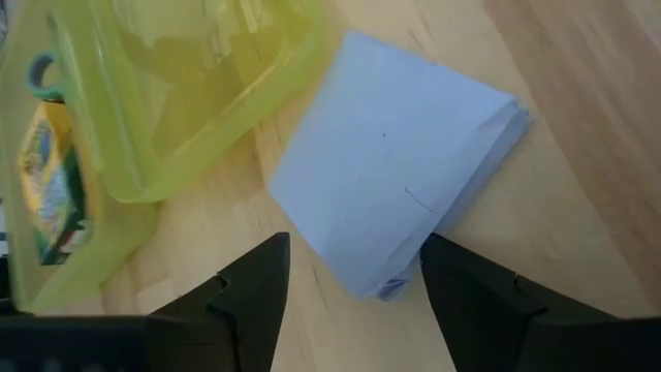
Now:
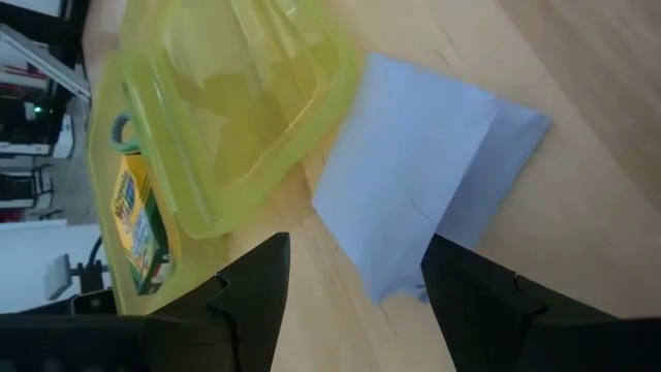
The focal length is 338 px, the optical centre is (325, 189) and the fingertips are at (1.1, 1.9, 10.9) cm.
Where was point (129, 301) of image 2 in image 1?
[29, 270]
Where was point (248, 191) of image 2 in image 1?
[189, 158]
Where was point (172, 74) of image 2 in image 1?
[117, 26]
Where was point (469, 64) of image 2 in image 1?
[443, 49]
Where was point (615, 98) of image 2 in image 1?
[572, 98]
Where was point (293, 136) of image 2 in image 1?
[247, 102]
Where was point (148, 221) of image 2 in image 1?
[64, 181]
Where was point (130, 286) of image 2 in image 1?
[32, 254]
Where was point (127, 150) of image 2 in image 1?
[46, 96]
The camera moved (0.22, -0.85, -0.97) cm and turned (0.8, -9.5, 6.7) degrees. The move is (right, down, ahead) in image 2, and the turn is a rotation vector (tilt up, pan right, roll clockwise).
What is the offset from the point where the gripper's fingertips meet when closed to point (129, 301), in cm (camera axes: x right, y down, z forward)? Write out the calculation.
Same point in image 1: (29, 270)
Lens distortion: small
Corrected for the turn = (29, 270) rotated by (-0.8, 9.5, -6.7) degrees = (125, 293)
Disparity in y = 293 - 301 = -8 px, too small to triangulate
Estimated depth ~ 27.5 cm
Right of the camera ~ -16.1 cm
Down from the camera ~ 9.2 cm
From the fingertips = (right, down, depth) - fingertips = (-16.1, 9.2, 27.5) - (1.1, 1.9, 10.9) = (-17.2, 7.3, 16.6) cm
Would closing now pinch that exact spot? no
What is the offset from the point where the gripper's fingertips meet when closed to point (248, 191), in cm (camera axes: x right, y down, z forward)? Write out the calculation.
Same point in image 1: (189, 158)
Lens distortion: small
Corrected for the turn = (189, 158) rotated by (-0.8, 9.5, -6.7) degrees = (248, 176)
Disparity in y = 176 - 191 = -15 px
Pixels from centre = 176 - 189 = -13 px
Depth = (focal length * move down - pixels from centre * move ahead) / disparity = (338 * (-0.85) - (-13) * (-0.97)) / (-15) = (-287.3 - 12.61) / (-15) = -299.91 / (-15) = 20.0 cm
Right of the camera = (x - centre x) * depth / focal length = (248 - 325) * 20.0 / 338 = -4.6 cm
Down from the camera = (y - centre y) * depth / focal length = (191 - 189) * 20.0 / 338 = 0.1 cm
From the fingertips = (right, down, depth) - fingertips = (-4.6, 0.1, 20.0) - (1.1, 1.9, 10.9) = (-5.7, -1.8, 9.1) cm
Would closing now pinch that exact spot? no
